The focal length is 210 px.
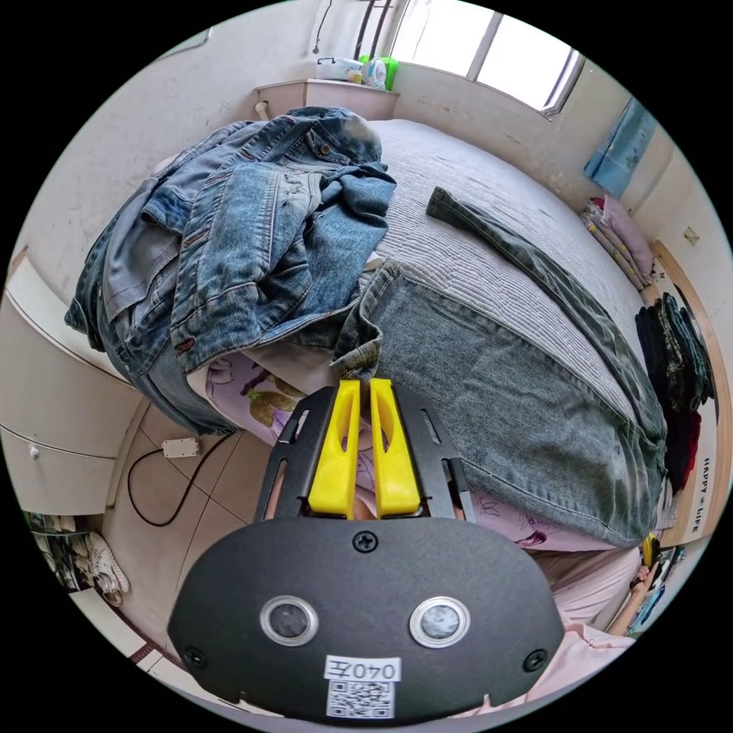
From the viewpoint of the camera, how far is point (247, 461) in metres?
0.621

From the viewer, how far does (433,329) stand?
0.718ft

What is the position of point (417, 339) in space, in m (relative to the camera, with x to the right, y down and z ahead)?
(0.047, -0.034, 0.211)

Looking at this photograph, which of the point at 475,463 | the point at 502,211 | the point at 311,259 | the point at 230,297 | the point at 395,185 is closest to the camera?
the point at 230,297

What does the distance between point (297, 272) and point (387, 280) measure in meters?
0.092

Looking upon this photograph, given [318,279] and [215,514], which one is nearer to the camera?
[318,279]

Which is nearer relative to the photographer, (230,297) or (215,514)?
(230,297)

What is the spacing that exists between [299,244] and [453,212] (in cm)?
29.5

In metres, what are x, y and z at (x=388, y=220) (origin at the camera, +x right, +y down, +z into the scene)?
(0.029, -0.245, 0.294)

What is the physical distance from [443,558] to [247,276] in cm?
18.4

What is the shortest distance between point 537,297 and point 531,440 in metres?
0.252

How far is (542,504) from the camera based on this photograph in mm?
168

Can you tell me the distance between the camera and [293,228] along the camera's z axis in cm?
16.3

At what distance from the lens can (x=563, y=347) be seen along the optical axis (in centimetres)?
26.3

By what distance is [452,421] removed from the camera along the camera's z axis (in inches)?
7.55

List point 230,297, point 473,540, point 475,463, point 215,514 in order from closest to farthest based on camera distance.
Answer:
point 473,540 → point 230,297 → point 475,463 → point 215,514

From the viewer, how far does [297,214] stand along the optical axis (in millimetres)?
165

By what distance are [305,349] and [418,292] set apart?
0.448 feet

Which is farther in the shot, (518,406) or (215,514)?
(215,514)

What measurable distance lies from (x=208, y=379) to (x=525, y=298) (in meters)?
0.446

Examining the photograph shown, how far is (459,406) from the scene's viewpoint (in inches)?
7.79

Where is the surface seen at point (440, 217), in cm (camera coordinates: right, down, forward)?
(12.9, -28.5, 32.3)

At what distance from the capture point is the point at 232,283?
0.421 feet
